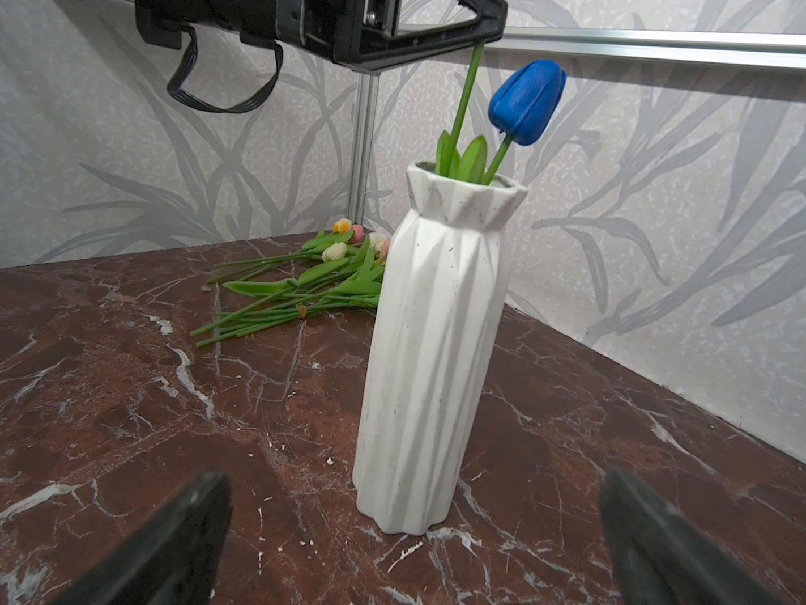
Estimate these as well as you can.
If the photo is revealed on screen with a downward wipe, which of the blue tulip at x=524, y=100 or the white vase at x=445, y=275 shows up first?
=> the blue tulip
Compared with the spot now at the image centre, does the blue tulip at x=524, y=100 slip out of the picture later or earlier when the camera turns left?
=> earlier
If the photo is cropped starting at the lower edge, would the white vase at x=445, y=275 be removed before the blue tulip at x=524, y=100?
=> yes
